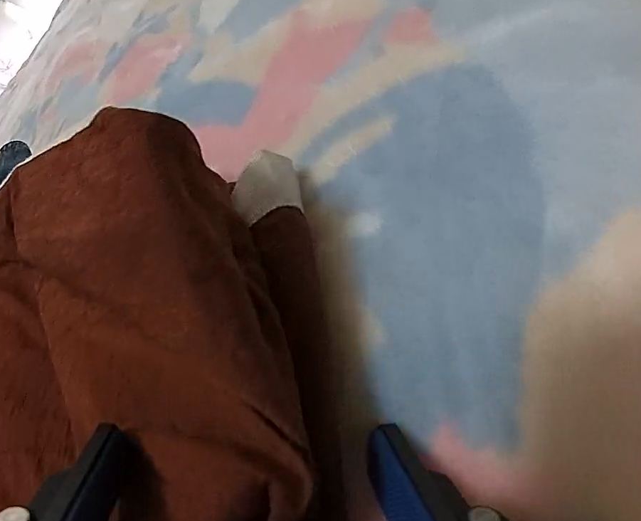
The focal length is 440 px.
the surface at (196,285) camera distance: 0.109 m
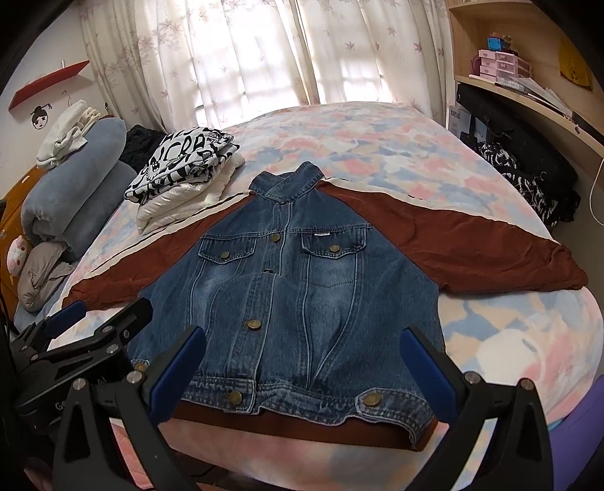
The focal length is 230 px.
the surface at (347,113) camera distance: 0.930 m
